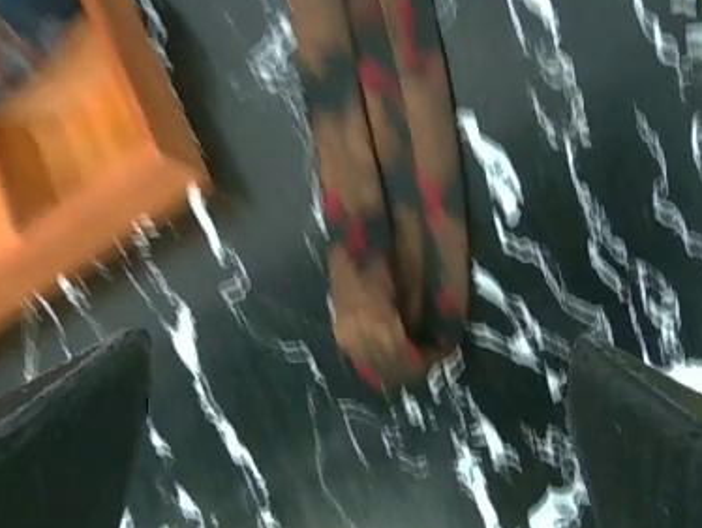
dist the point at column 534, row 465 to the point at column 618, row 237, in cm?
10.4 centimeters

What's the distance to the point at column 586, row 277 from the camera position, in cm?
31.8 centimeters

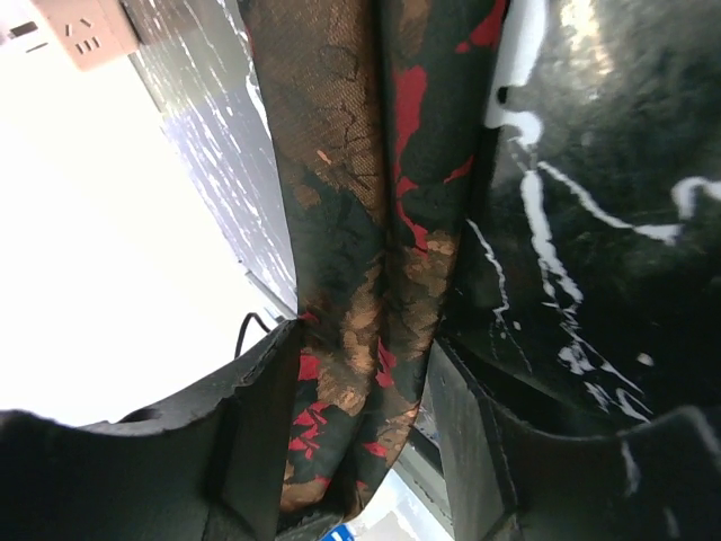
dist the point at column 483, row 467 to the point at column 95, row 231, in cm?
73.4 centimeters

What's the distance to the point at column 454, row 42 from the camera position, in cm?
6.6 centimeters

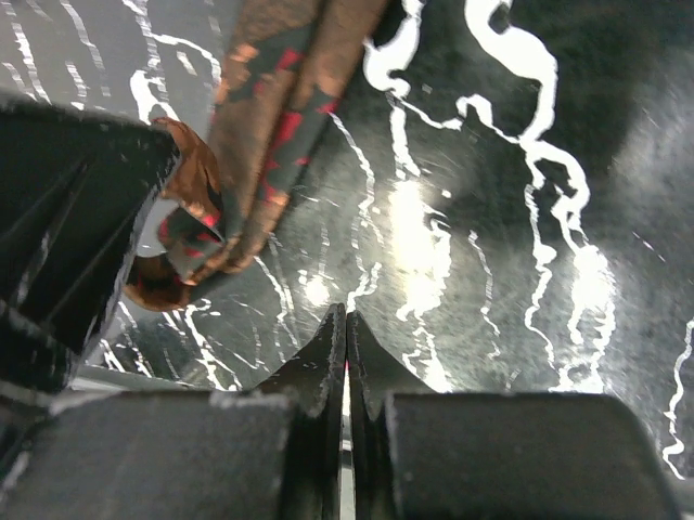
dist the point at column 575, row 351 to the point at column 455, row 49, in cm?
12.5 centimeters

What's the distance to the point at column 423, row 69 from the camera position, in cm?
15.2 centimeters

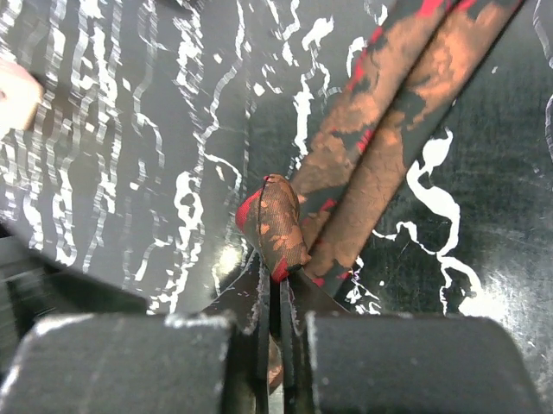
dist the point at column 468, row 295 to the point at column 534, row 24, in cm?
13.8 centimeters

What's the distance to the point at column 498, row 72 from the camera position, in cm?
17.0 centimeters

